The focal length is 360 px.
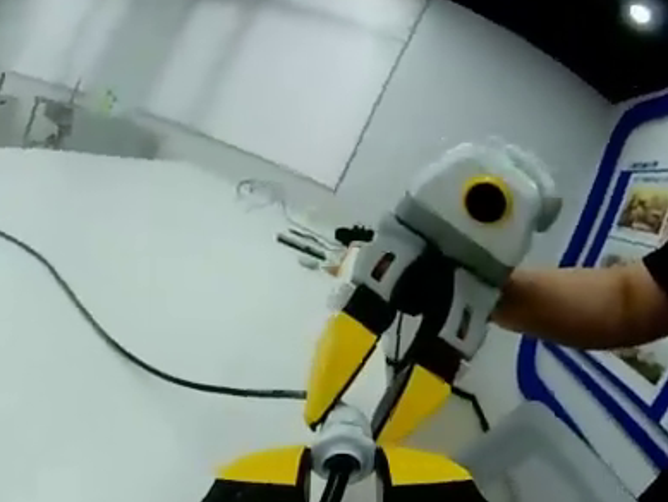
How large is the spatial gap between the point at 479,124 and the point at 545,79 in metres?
0.669

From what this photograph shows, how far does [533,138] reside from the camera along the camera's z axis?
2182mm

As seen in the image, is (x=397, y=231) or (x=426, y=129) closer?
(x=397, y=231)

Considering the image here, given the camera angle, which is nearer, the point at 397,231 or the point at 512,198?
the point at 512,198

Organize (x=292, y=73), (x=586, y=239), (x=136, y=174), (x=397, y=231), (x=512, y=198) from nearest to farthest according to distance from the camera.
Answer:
(x=512, y=198)
(x=397, y=231)
(x=136, y=174)
(x=586, y=239)
(x=292, y=73)

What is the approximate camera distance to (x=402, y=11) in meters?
2.190

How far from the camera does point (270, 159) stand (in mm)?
2451

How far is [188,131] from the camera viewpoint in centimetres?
247.8

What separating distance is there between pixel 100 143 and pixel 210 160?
1085 millimetres

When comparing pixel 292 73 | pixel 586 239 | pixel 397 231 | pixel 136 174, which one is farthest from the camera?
pixel 292 73

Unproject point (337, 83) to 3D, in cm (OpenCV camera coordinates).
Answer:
(1.9, -115.9, 232.9)

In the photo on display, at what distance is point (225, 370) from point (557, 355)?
6.754 feet

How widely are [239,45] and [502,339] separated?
2.880 metres

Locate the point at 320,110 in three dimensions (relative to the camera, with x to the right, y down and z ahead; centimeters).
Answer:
(-9.6, -96.2, 236.9)

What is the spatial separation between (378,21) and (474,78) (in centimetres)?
78.5

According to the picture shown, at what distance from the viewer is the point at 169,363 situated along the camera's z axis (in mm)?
347

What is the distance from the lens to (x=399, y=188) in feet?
7.787

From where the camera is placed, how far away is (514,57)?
2.115 m

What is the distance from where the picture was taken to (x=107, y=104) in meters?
2.465

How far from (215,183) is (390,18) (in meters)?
1.738

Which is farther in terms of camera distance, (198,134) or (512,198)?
(198,134)

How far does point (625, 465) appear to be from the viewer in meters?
0.940

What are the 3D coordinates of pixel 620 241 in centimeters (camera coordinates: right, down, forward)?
(164.3, -9.8, 162.0)
